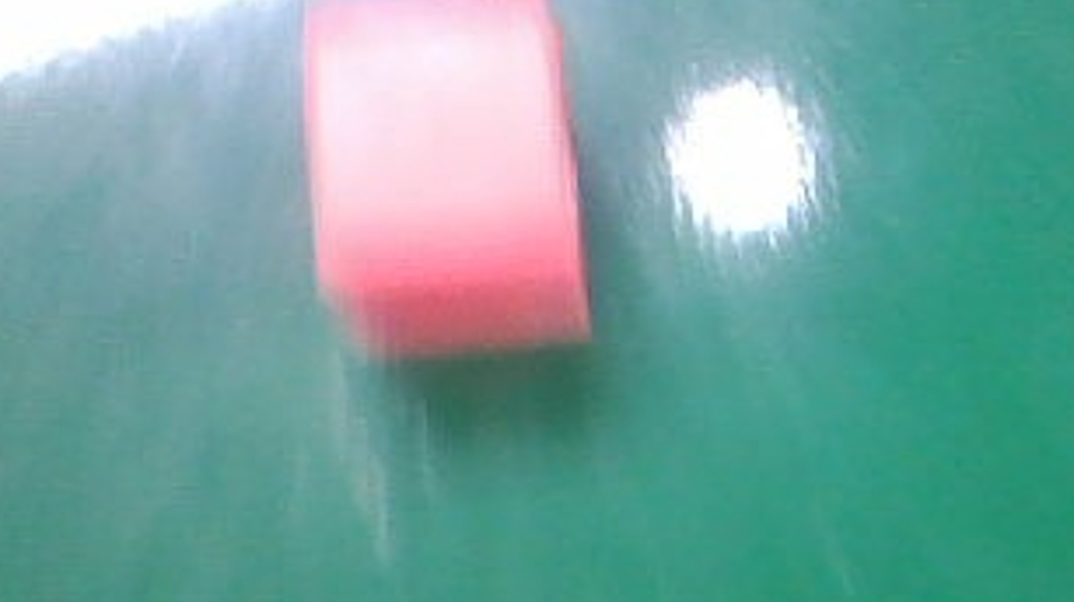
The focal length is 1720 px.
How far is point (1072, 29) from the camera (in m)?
0.261
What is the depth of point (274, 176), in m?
0.255
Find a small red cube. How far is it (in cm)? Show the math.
Location: (446, 222)
Edges: (313, 181), (571, 161)
Apparent size = sqrt((571 - 313)^2 + (181 - 161)^2) = 259 px
True size: about 3.3 cm
Depth = focal length * true size / apparent size = 1720 * 3.3 / 259 = 21.9 cm
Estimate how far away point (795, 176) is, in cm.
25.6
